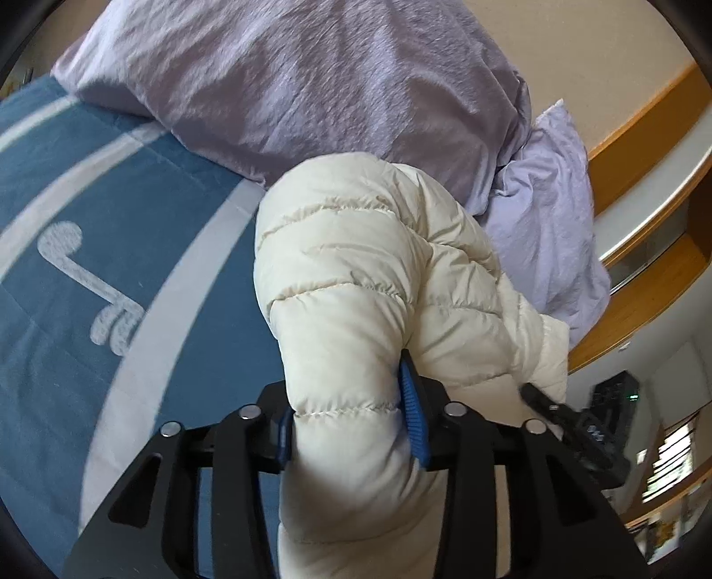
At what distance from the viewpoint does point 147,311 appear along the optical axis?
120 mm

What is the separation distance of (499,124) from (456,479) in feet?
1.261

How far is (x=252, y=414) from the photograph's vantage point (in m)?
0.077

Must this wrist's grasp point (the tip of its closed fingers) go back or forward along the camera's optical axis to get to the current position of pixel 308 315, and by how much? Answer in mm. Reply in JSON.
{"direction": "back", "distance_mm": 23}

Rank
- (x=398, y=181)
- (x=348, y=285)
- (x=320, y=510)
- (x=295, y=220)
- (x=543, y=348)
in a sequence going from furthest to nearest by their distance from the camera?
1. (x=543, y=348)
2. (x=398, y=181)
3. (x=295, y=220)
4. (x=348, y=285)
5. (x=320, y=510)

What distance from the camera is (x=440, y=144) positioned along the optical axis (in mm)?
249

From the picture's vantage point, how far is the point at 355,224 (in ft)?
0.428

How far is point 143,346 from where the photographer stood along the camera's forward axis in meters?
0.109

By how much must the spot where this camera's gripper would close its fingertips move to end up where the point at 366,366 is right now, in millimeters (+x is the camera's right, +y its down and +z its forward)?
(4, -7, -33)

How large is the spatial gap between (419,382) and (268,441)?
5.7cm

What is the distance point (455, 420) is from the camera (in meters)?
0.073

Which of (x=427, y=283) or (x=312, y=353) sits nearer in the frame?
(x=312, y=353)

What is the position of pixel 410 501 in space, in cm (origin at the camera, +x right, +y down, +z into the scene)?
(2.2, 8.5, 8.4)

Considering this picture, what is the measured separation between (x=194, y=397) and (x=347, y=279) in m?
0.100

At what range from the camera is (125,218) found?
130 mm

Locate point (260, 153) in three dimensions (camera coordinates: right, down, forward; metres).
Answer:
(-0.086, -0.124, 0.218)

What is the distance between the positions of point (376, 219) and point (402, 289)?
0.125 ft

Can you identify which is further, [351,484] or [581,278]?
[581,278]

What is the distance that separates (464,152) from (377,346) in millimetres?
280

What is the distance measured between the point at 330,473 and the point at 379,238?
0.104 meters

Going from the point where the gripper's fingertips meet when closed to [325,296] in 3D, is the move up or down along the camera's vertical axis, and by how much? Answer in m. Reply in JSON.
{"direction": "up", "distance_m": 0.032}

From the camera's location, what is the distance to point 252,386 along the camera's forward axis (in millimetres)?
144

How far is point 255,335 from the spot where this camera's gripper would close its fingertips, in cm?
7.2

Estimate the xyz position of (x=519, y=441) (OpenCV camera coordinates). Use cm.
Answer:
(5.2, 4.8, 6.5)

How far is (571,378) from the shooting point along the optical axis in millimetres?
1335

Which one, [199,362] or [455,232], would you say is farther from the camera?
[455,232]

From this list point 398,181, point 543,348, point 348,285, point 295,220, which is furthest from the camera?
point 543,348
